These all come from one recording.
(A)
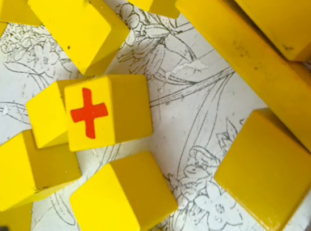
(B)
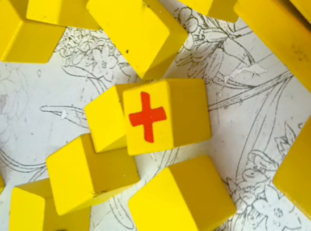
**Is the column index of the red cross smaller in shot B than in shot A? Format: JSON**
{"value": "no"}

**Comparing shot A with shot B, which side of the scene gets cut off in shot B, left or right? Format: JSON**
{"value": "right"}

